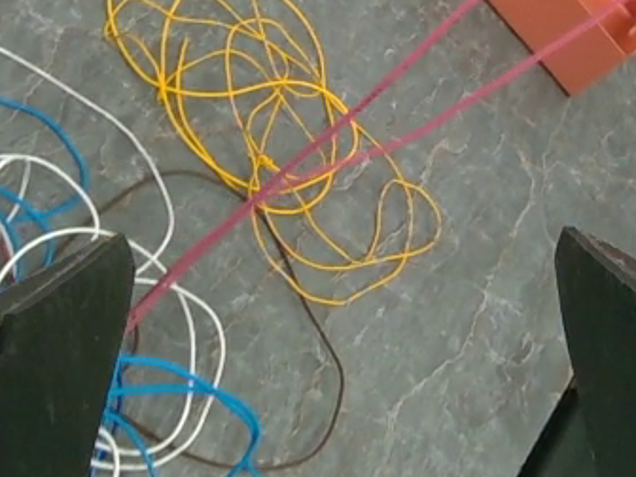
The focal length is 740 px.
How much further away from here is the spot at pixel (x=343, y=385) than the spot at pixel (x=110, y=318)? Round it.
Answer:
~23 cm
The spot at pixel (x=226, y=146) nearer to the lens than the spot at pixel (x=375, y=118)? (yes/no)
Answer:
Yes
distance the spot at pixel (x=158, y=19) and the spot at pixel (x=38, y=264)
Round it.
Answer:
~16 cm
